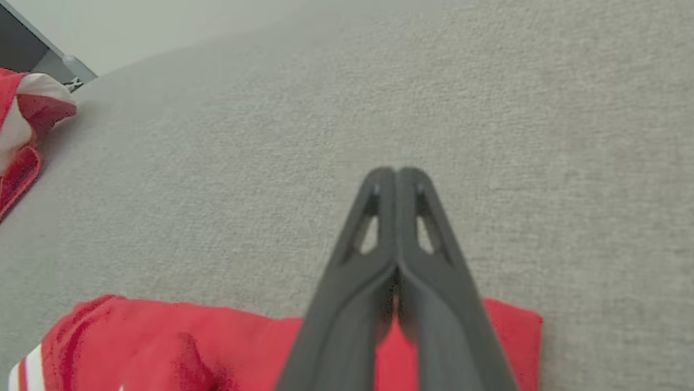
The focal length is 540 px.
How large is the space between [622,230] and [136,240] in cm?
26.5

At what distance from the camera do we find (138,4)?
3.166 ft

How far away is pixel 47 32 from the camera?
1.144 m

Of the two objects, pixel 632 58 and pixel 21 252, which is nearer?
pixel 632 58

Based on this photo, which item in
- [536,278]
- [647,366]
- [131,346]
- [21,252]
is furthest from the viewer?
[21,252]

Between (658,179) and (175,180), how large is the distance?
275 mm

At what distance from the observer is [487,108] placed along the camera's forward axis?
242 mm

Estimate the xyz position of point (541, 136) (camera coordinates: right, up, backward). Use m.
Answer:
(0.081, 0.025, -0.216)

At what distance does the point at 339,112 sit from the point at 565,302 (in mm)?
173

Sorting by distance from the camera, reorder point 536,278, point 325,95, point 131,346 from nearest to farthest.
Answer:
point 536,278 → point 131,346 → point 325,95

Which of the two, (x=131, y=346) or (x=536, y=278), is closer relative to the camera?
(x=536, y=278)

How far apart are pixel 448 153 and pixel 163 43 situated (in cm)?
92.7

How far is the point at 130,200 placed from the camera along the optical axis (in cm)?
36.2

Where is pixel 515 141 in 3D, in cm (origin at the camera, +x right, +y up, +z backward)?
(7.1, 2.3, -22.0)

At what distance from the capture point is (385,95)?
0.950ft

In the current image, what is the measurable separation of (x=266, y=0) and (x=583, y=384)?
0.803m

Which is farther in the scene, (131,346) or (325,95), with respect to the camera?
(325,95)

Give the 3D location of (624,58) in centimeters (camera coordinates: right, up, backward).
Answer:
(12.1, 6.0, -21.9)

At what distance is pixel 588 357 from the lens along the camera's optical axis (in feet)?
0.512

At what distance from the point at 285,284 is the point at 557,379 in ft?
0.403

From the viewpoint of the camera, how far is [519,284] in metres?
0.181

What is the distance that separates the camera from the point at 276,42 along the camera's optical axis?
16.97 inches

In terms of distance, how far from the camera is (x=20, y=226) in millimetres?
436
